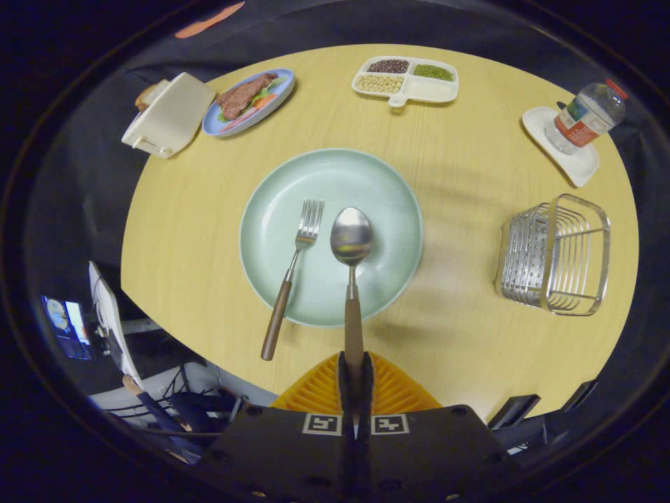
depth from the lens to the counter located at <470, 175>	21.4 centimetres.
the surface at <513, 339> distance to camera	17.8 centimetres.
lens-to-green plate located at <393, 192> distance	22.4 centimetres.
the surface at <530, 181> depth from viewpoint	18.8 centimetres.
